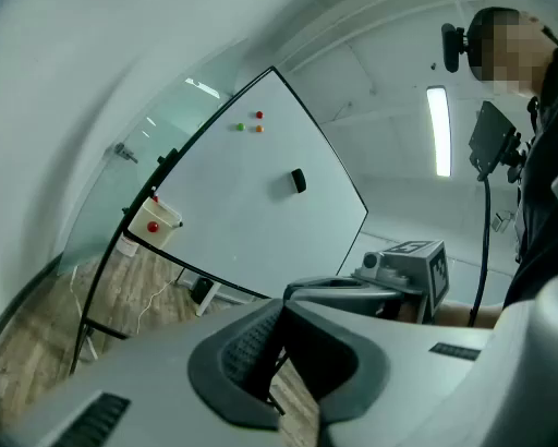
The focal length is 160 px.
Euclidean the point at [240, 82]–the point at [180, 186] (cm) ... 193.7
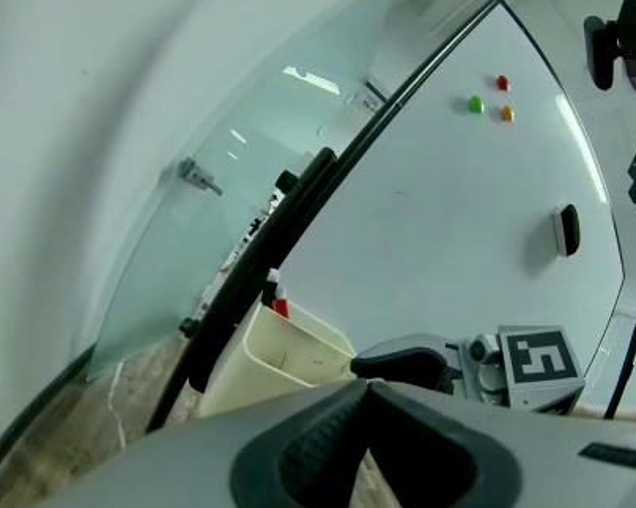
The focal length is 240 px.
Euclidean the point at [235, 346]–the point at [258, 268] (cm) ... 9.0
